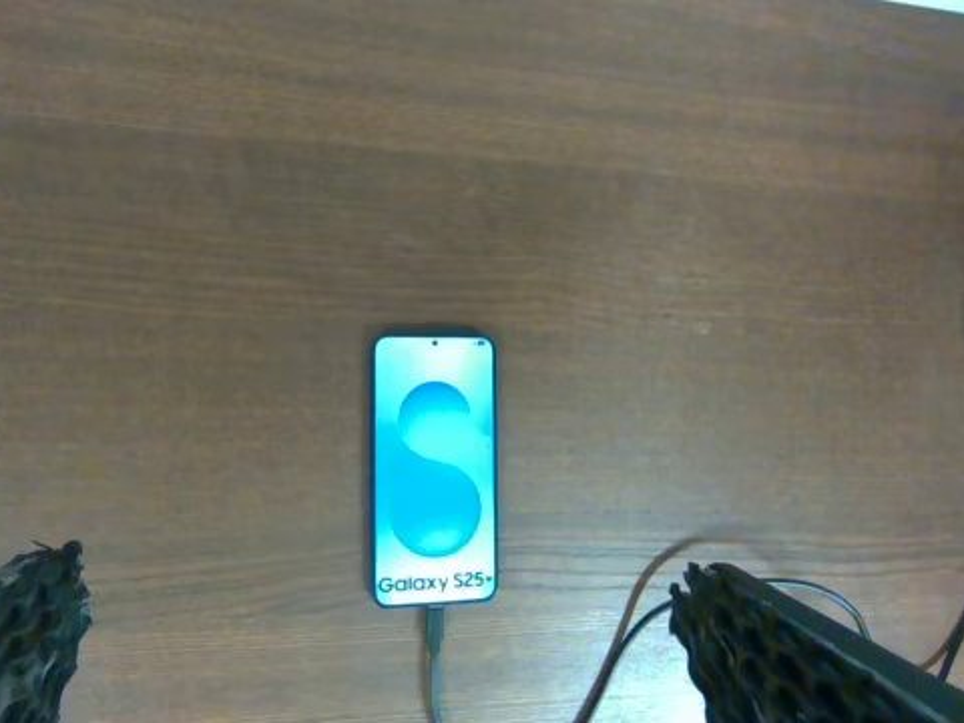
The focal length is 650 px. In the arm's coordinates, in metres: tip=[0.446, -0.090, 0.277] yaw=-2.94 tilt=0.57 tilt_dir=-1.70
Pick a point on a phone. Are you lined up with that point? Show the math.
Phone: pixel (430, 370)
Spot straight below the gripper: (288, 459)
Offset right in the image ≈ 0.081 m
Offset up in the image ≈ 0.053 m
Image right, in the arm's axes = (cos(yaw), sin(yaw)) = (cos(-2.94), sin(-2.94)) = (-0.980, -0.200)
Image up, in the arm's axes = (-sin(yaw), cos(yaw)) = (0.200, -0.980)
Move = offset right * image right + offset up * image up = 0.081 * (-0.980, -0.200) + 0.053 * (0.200, -0.980) = (-0.069, -0.068) m
Target = tip + move = (0.446, -0.090) + (-0.069, -0.068) = (0.377, -0.158) m
Distance to move = sqrt((-0.069)^2 + (-0.068)^2) = 0.097 m
Lined up (within 0.02 m)? 0.097 >= 0.02, so no
